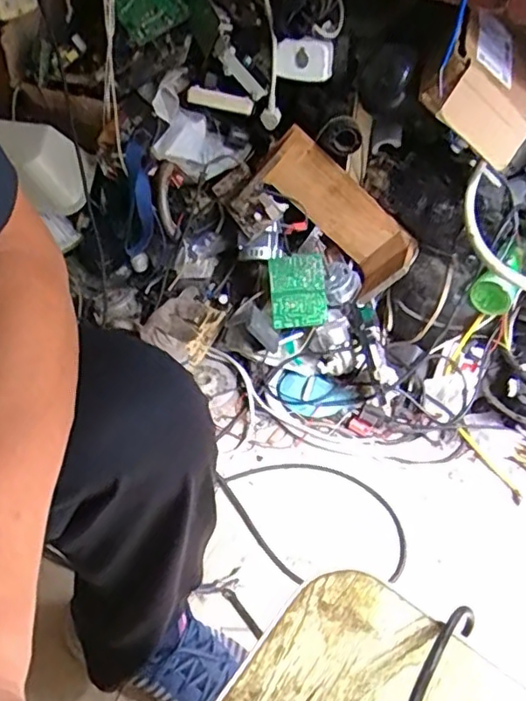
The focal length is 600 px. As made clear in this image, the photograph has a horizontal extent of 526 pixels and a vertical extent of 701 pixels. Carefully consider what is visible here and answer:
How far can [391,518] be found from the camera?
2.972ft

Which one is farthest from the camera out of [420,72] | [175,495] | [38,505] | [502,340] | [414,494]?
[502,340]

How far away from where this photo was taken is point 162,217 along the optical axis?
104.7 centimetres

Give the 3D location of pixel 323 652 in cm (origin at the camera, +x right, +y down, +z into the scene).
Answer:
(3.4, 16.7, 32.5)

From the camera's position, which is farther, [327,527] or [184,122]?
[184,122]

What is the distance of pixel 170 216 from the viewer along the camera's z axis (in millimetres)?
1046

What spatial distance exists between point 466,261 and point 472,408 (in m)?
0.259

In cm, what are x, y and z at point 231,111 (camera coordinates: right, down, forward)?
(-5.2, -39.0, 98.9)

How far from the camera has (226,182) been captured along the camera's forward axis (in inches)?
41.70

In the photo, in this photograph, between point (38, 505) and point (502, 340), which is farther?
point (502, 340)

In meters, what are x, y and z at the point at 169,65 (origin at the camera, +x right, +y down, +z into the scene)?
(-0.151, -0.458, 0.977)

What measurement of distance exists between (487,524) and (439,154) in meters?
0.627

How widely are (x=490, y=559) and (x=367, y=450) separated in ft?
0.822

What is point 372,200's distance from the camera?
1046mm

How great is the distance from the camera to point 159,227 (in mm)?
1063

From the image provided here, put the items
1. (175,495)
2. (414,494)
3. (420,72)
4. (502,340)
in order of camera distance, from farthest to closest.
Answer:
(502,340), (414,494), (420,72), (175,495)

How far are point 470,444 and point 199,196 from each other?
64.9 centimetres

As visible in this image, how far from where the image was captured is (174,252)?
3.534 ft

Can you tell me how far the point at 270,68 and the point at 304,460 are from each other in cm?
62.4

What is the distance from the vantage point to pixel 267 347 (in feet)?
3.213

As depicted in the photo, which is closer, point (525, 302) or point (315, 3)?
point (315, 3)

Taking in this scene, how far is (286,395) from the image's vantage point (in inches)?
41.41

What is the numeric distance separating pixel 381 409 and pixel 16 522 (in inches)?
33.00
